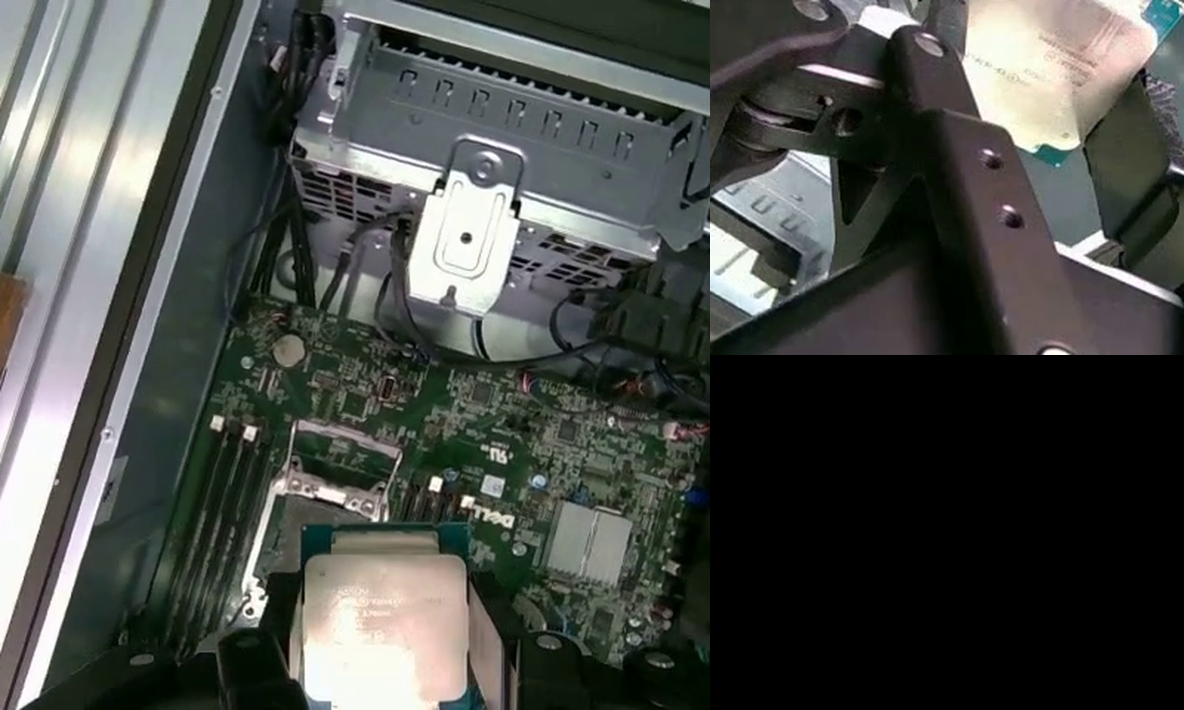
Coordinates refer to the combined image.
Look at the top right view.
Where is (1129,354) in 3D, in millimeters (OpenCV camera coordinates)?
(22, 21, 81)

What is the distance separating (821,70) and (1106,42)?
0.067 meters

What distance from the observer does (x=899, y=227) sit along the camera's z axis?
9.5cm

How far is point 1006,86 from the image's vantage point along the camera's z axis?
0.148 metres

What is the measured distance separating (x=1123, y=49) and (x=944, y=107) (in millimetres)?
62

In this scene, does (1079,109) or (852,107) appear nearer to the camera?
(852,107)

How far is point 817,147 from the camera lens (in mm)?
106

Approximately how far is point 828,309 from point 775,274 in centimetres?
32.6

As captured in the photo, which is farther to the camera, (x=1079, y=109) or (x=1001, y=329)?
(x=1079, y=109)

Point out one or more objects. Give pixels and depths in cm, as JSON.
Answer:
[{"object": "cpu", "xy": [1063, 42], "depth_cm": 14.0}]

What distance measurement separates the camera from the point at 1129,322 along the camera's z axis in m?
0.085

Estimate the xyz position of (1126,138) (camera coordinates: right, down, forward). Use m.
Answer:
(0.039, -0.008, 0.141)

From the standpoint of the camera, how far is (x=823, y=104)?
0.104 m

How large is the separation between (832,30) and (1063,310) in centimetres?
5.7

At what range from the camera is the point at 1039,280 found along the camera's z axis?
73 mm

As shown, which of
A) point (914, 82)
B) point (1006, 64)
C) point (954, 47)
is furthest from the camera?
point (1006, 64)

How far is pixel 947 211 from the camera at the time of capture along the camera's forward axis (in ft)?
0.260

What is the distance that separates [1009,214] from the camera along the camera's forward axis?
81 mm
